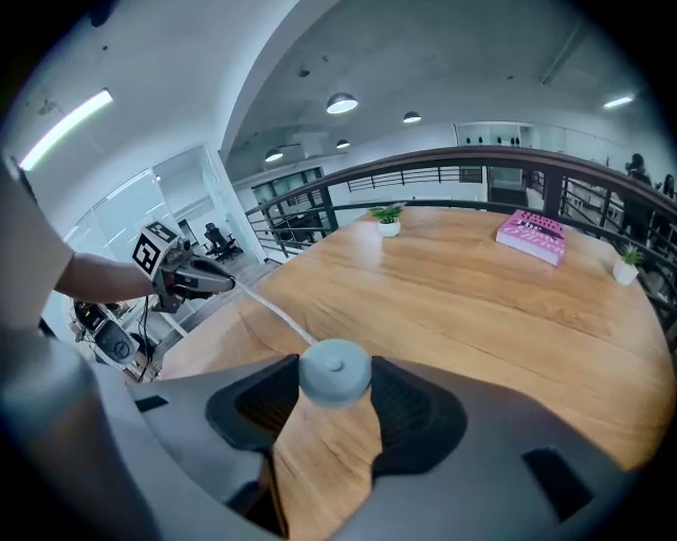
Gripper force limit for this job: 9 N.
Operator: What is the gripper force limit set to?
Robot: 9 N
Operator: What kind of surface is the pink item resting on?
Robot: It is resting on a wooden table top with a visible grain.
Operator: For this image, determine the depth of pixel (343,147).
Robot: Roughly 5.24 m
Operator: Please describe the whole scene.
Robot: A gripper in the foreground holds a round, light grey-blue object with a pale cord running from it to a second gripper on the left. Beyond it is a wooden table with two small potted plants and a pink box-like or book-like item. A dark railing runs behind the table, and the indoor space beyond has hanging lamps and glass partitions.
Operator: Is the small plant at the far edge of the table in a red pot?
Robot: No, that plant is in a white pot.
